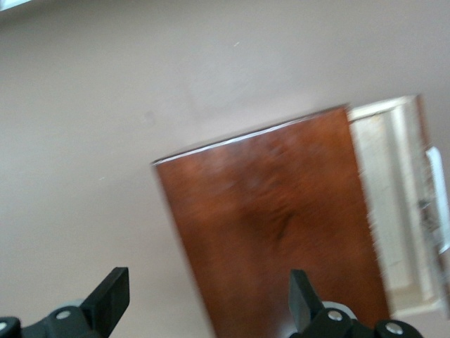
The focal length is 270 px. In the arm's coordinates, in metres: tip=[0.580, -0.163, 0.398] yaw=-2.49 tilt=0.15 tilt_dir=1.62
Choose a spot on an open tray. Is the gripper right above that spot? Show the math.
Open tray: at (394, 204)
Going straight down, the gripper lands at: (232, 188)
Error right in the image ≈ 0.260 m
Error up in the image ≈ -0.057 m
Image right, in the arm's axes = (cos(yaw), sin(yaw)) = (cos(-2.49), sin(-2.49)) = (-0.795, -0.606)
Image up, in the arm's axes = (-sin(yaw), cos(yaw)) = (0.606, -0.795)
Move = error right × image right + error up × image up = 0.260 × (-0.795, -0.606) + (-0.057) × (0.606, -0.795) = (-0.241, -0.112) m
New position = tip + move = (0.580, -0.163) + (-0.241, -0.112) = (0.339, -0.275) m
Distance to move = √((-0.241)² + (-0.112)²) = 0.266 m
Lined up (within 0.02 m)? 0.266 ≥ 0.02, so no
